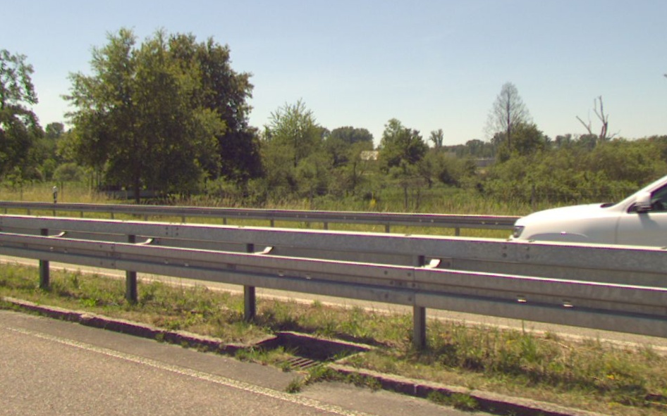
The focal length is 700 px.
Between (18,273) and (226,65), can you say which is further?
(226,65)

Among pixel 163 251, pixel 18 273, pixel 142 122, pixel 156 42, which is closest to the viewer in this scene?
pixel 163 251

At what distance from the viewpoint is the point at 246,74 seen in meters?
58.6

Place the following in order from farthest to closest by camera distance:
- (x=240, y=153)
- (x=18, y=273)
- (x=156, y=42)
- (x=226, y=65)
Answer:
(x=226, y=65) → (x=240, y=153) → (x=156, y=42) → (x=18, y=273)

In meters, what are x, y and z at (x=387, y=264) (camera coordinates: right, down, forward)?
(0.48, 0.50, 6.56)

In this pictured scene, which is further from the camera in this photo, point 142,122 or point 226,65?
point 226,65

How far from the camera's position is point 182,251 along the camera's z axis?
7263 millimetres

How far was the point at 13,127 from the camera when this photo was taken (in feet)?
237

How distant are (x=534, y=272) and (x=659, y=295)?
1.22 meters

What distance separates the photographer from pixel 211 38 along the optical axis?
5627 cm

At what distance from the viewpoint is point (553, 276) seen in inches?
222

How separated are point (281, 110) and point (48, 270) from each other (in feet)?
204

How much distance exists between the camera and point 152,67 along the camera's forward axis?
38.3 m

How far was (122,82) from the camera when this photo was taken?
1506 inches

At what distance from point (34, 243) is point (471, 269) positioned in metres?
6.26

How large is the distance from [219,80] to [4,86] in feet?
113

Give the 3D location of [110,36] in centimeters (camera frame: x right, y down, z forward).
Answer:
(-1273, -945, 3887)

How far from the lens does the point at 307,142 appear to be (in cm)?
7253

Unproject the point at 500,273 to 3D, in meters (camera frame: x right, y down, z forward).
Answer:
(1.20, 0.46, 5.21)

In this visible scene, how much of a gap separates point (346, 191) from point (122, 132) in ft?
99.1

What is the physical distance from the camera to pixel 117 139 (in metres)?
37.1

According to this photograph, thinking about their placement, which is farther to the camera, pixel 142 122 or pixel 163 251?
pixel 142 122

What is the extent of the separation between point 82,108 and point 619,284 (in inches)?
1427
